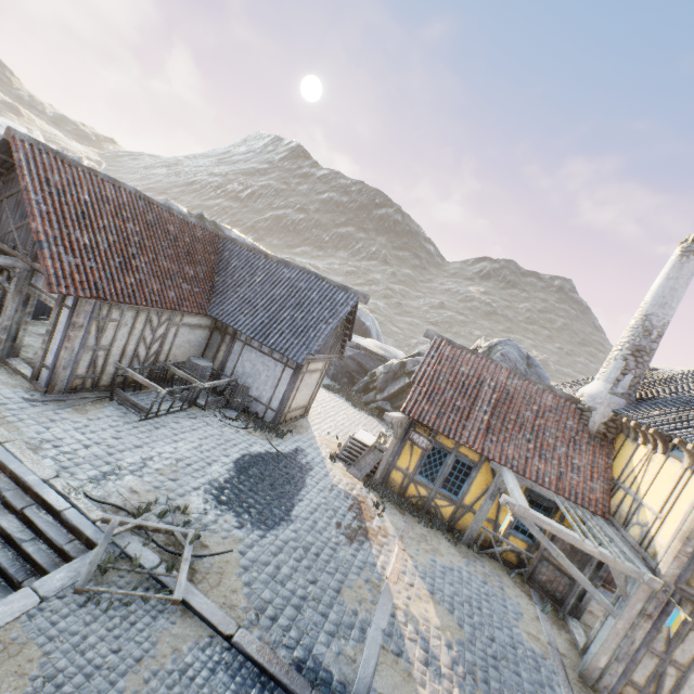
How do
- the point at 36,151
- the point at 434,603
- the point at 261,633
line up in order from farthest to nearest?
the point at 36,151
the point at 434,603
the point at 261,633

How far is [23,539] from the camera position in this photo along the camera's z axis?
5.90 metres

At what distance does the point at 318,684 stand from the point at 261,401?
9.07 meters

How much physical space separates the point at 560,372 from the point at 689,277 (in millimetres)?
69499

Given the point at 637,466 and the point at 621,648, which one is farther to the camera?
the point at 637,466

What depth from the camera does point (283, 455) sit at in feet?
38.2

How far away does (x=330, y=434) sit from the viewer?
49.9 ft

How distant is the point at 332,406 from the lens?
19.2 metres

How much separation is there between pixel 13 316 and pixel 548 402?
16.8 meters

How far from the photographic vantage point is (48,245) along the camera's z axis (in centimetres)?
834

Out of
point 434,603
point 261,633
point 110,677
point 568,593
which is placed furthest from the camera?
point 568,593

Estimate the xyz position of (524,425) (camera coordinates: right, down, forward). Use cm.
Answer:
(601, 267, 1177)

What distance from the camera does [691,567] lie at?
7.21 metres

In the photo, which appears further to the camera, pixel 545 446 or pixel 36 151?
pixel 545 446

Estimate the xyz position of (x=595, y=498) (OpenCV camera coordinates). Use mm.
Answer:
(7362, 4475, 10266)

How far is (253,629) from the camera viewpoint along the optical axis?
18.9ft

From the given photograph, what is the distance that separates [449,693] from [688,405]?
32.2ft

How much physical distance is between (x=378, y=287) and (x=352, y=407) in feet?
197

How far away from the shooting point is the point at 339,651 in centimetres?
605

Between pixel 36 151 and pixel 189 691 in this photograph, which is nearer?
pixel 189 691

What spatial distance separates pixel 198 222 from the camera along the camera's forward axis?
1462 centimetres

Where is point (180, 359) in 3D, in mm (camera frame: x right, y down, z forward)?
(-6277, 470, 13086)

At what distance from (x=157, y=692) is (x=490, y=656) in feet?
21.4
